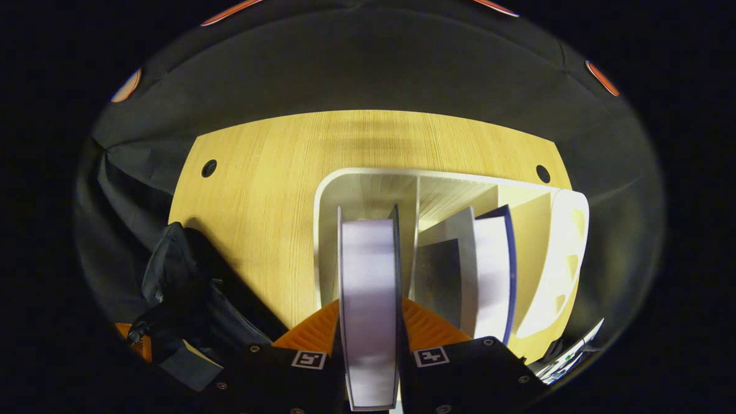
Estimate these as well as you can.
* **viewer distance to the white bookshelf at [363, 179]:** 18.7 cm
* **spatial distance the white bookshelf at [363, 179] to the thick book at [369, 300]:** 12.3 cm
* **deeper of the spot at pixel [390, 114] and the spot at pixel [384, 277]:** the spot at pixel [390, 114]
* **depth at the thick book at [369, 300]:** 10.7 cm
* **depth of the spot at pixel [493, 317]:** 9.3 cm
